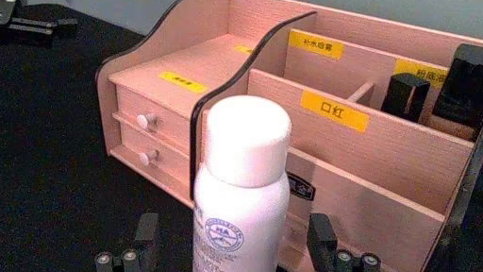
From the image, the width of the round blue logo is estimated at 0.018 metres.
